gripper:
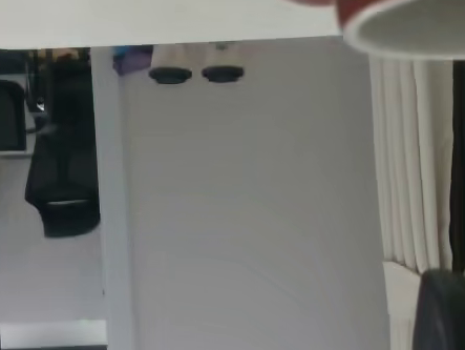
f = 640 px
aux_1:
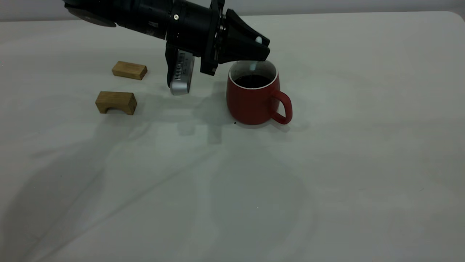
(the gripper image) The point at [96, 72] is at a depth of 1.47 m.
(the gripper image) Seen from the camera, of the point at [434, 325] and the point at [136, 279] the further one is the point at [136, 279].
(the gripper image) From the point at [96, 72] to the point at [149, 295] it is 0.52 m.
